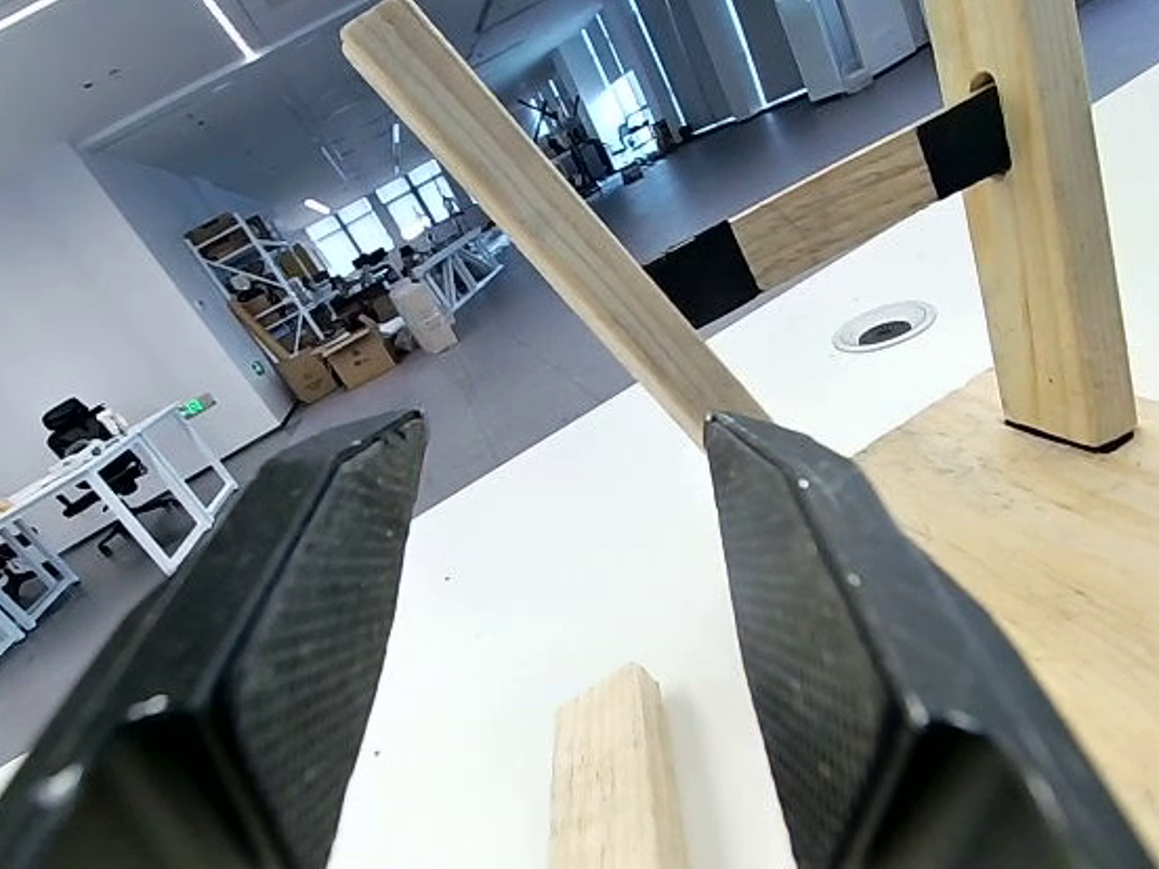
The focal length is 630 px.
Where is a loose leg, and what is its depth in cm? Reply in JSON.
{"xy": [616, 786], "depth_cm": 18.4}
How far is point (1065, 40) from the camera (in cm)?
17.5
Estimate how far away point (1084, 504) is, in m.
0.188
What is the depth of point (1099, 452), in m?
0.203
